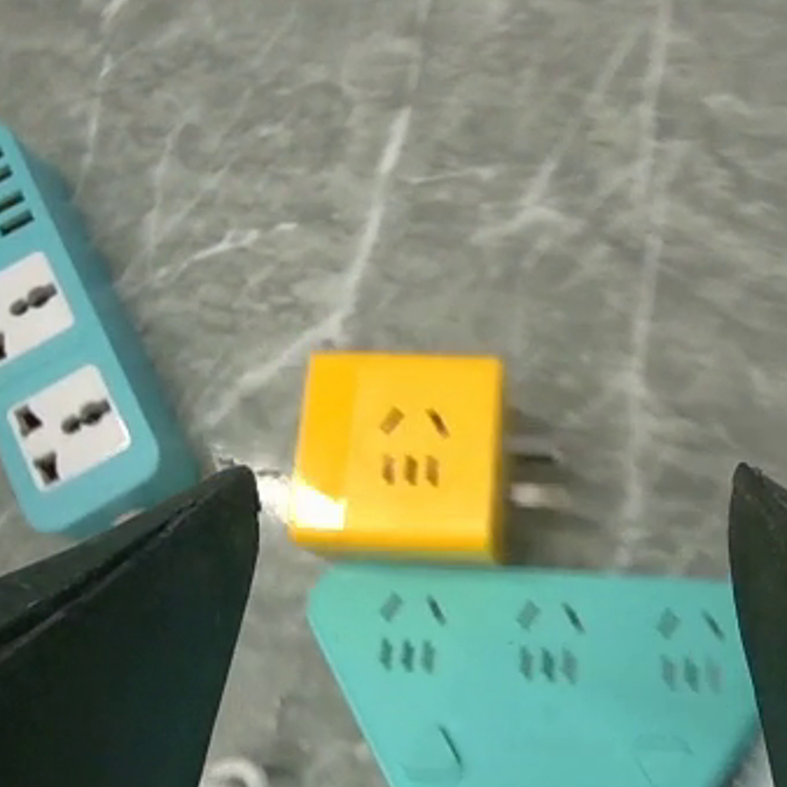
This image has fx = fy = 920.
Seen from the wrist camera, is moving the yellow adapter cube at (400,458) toward the teal power strip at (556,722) a move to the right or to the left?
right

Which direction on screen, down or up, brings the yellow adapter cube at (400,458) to the teal power strip?
down

